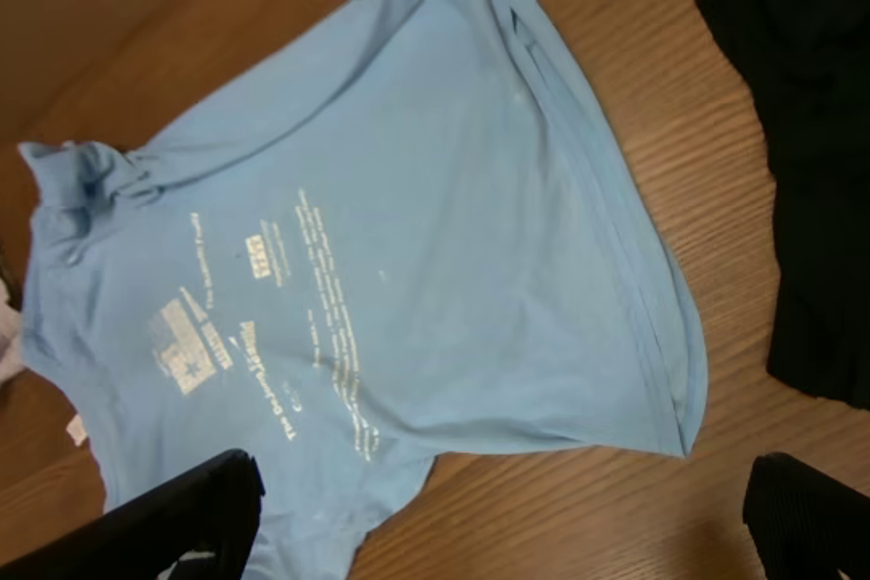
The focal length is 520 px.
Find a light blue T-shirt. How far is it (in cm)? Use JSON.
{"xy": [358, 287], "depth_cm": 46.0}
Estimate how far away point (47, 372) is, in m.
0.566
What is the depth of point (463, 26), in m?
0.441
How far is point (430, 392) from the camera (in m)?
0.434
